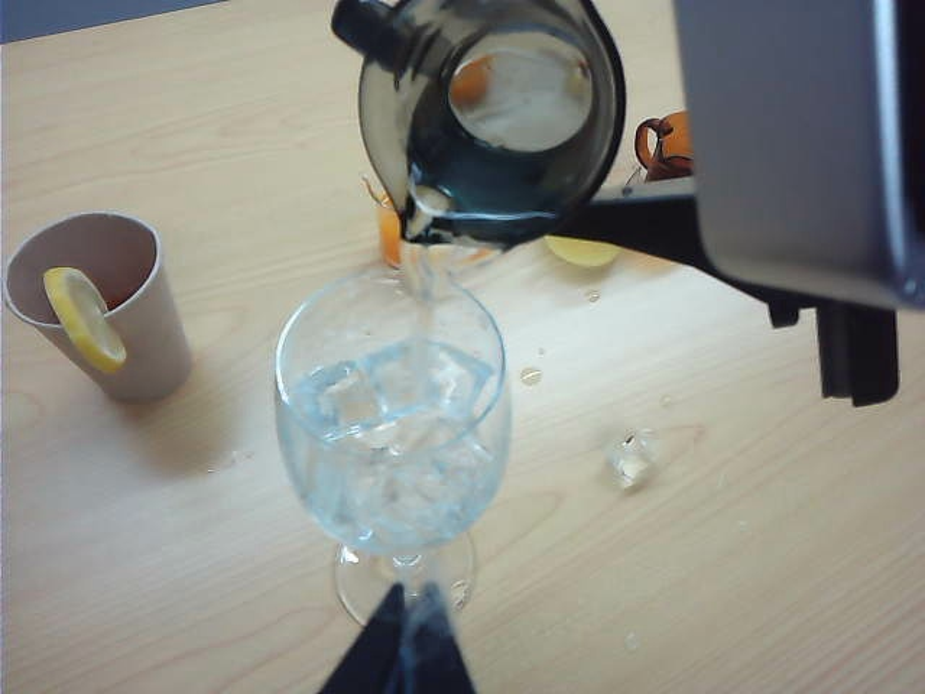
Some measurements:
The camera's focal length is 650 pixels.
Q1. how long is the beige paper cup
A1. 10.4 cm end to end.

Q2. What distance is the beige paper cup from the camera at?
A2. It's roughly 36.2 cm from the lens.

